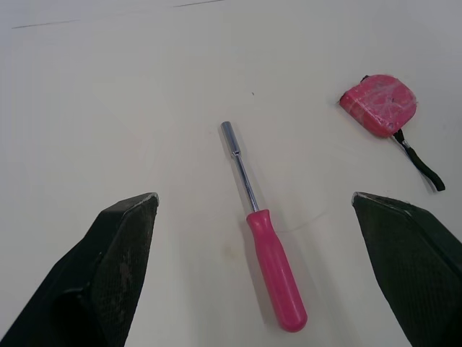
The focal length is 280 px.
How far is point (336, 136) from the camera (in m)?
0.27
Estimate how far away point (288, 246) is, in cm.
23.0
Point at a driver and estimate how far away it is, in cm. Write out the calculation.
Location: (264, 245)
Opposite edges: (226, 121), (296, 331)
Apparent size = sqrt((296 - 226)^2 + (331 - 121)^2) = 221 px
True size: about 17.8 cm
Distance from the camera = focal length * true size / apparent size = 280 * 17.8 / 221 = 22.6 cm
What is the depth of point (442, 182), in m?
0.25
